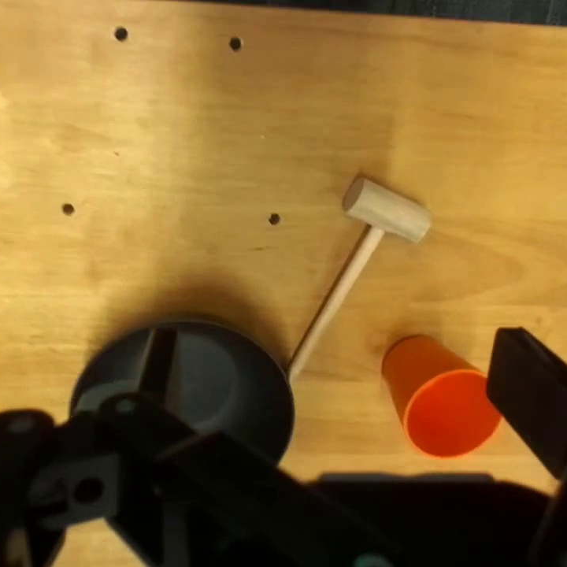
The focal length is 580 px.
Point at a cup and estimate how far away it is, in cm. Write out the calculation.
Position in the image: (450, 418)
Edge pixels: (418, 335), (464, 454)
Size in the image = √((464 − 418)² + (454 − 335)²) = 128 px
Physical size ≈ 10.0 cm
Depth = focal length × physical size ÷ size in the image = 580 × 10.0 ÷ 128 = 45.3 cm
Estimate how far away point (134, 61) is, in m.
0.41
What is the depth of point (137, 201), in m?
0.45
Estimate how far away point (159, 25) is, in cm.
40.6
